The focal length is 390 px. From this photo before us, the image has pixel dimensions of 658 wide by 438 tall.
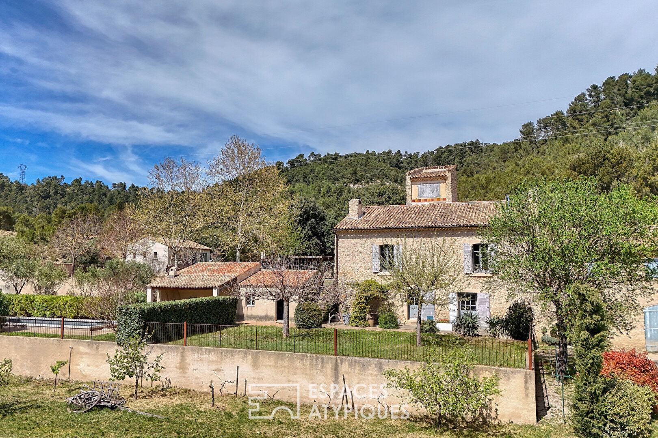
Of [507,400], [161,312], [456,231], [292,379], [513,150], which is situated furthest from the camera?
[513,150]

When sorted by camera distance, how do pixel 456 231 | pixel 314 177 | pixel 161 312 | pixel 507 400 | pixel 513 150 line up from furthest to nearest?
pixel 314 177 → pixel 513 150 → pixel 456 231 → pixel 161 312 → pixel 507 400

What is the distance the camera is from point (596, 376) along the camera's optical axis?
9.63 metres

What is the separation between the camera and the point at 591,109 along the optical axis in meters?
60.5

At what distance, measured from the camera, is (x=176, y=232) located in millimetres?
31250

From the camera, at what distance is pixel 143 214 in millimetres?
31062

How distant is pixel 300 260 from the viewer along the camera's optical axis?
118 feet

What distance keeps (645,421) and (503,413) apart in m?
3.17

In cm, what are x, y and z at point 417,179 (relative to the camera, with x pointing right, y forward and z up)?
(614, 2695, 274)

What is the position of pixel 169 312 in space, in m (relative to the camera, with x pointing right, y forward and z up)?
(-6.99, 17.05, -4.09)

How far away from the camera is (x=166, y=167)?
3088cm

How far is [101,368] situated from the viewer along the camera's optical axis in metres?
15.0

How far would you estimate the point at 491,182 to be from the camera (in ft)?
141

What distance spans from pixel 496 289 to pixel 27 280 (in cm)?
3121

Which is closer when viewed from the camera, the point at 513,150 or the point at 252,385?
the point at 252,385

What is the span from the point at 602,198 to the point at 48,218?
66.3m

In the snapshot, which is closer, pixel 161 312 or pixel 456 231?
pixel 161 312

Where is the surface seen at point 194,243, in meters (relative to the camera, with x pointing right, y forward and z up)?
(-13.89, 40.22, -2.58)

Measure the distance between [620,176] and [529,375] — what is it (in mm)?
30398

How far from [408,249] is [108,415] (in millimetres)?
14815

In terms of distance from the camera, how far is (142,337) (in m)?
15.0

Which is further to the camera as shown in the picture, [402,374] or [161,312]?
[161,312]

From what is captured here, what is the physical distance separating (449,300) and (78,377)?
53.4 feet
